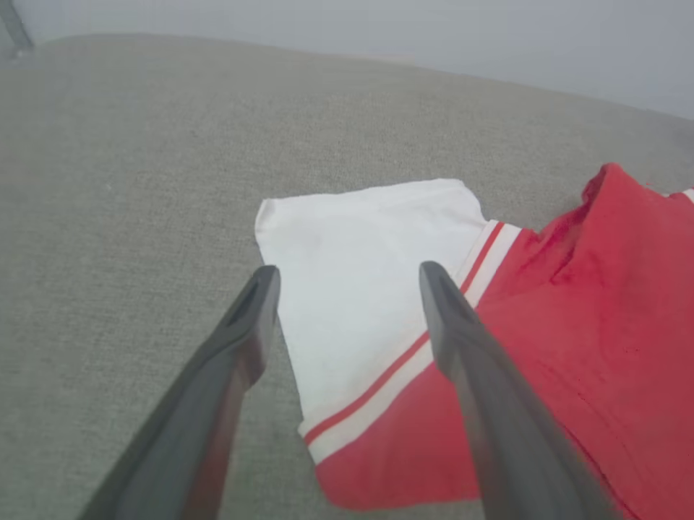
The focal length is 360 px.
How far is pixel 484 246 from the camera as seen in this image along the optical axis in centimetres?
20.6

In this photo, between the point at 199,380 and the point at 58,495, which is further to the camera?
the point at 58,495

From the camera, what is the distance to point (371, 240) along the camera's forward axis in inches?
8.38

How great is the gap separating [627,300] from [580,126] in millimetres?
230

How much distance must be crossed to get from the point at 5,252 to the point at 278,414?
173 millimetres

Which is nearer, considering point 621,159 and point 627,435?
point 627,435

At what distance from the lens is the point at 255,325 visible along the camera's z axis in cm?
8.4

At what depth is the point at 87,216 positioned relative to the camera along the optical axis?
21.0 centimetres

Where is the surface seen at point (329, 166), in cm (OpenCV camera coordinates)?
(-1.3, -6.6, 24.9)

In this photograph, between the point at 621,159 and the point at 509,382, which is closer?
the point at 509,382

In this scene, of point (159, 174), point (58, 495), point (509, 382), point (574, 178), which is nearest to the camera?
point (509, 382)

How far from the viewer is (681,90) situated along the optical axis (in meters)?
0.526

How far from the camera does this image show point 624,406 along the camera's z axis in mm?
151

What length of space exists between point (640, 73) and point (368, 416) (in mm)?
682

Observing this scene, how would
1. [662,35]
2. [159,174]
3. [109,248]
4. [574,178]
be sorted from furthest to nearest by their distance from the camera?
1. [662,35]
2. [574,178]
3. [159,174]
4. [109,248]

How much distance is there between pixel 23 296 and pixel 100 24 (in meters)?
0.554

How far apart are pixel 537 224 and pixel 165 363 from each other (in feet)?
0.767

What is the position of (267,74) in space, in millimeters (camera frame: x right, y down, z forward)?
(-74, -172, 326)

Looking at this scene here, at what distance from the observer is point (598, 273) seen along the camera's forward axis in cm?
18.3

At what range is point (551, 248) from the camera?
196 millimetres

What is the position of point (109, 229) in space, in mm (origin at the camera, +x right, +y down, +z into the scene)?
(-135, -18, 206)

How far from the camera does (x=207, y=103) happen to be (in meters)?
0.285

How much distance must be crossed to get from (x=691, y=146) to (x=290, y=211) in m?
0.420
